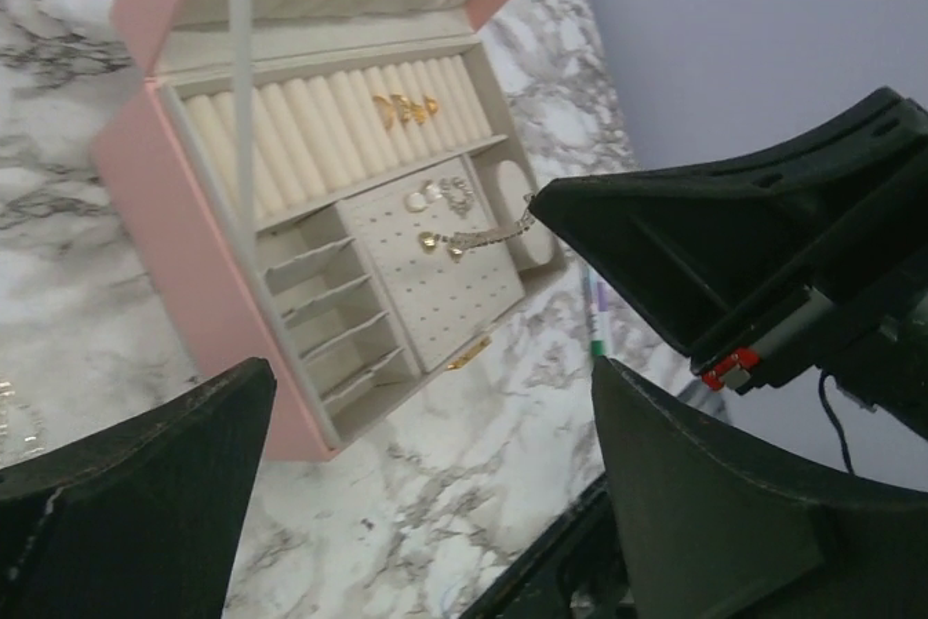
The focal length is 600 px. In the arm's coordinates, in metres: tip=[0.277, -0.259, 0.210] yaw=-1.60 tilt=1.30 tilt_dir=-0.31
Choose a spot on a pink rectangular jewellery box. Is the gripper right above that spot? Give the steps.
Pink rectangular jewellery box: at (301, 280)
Spot straight below the gripper: (147, 425)
Error right in the picture ≈ 0.045 m
Error up in the picture ≈ 0.070 m
Picture right, in the arm's axes = (cos(yaw), sin(yaw)) = (cos(-1.60), sin(-1.60)) = (-0.029, -1.000)
Picture up, in the arm's axes = (-sin(yaw), cos(yaw)) = (1.000, -0.029)
Move = error right * picture right + error up * picture up = 0.045 * (-0.029, -1.000) + 0.070 * (1.000, -0.029) = (0.069, -0.047) m
Target = tip + move = (0.277, -0.259) + (0.069, -0.047) = (0.346, -0.306) m
Distance to move = sqrt(0.069^2 + (-0.047)^2) = 0.083 m
Lined up (within 0.02 m)? 0.083 >= 0.02, so no
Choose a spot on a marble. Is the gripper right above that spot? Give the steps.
Marble: at (386, 530)
Spot straight below the gripper: (147, 425)
Error right in the picture ≈ 0.151 m
Error up in the picture ≈ -0.054 m
Picture right, in the arm's axes = (cos(yaw), sin(yaw)) = (cos(-1.60), sin(-1.60)) = (-0.029, -1.000)
Picture up, in the arm's axes = (-sin(yaw), cos(yaw)) = (1.000, -0.029)
Move = error right * picture right + error up * picture up = 0.151 * (-0.029, -1.000) + (-0.054) * (1.000, -0.029) = (-0.058, -0.149) m
Target = tip + move = (0.277, -0.259) + (-0.058, -0.149) = (0.219, -0.408) m
Distance to move = sqrt((-0.058)^2 + (-0.149)^2) = 0.160 m
Lined up (within 0.02 m)? 0.160 >= 0.02, so no
